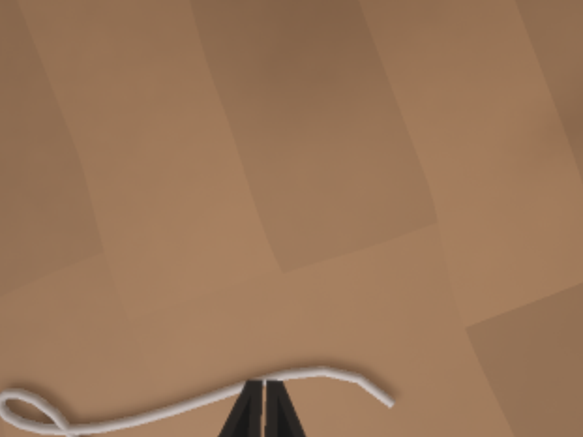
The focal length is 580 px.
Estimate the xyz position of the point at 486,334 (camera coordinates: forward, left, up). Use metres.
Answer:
(0.215, -0.072, -0.043)

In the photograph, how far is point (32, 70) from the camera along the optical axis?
0.672 feet

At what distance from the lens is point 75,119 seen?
0.206 meters

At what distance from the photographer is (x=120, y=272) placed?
0.676 feet

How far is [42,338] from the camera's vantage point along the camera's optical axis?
20.4 centimetres

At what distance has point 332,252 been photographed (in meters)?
0.212

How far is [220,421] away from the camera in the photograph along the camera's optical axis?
0.208 m

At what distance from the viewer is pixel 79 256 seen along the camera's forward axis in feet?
0.673

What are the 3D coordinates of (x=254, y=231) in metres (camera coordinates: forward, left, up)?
(0.210, 0.014, -0.005)

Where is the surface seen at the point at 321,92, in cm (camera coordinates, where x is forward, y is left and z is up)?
(21.2, -1.1, 4.6)

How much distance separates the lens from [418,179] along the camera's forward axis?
0.215 meters

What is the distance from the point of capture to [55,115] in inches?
8.08
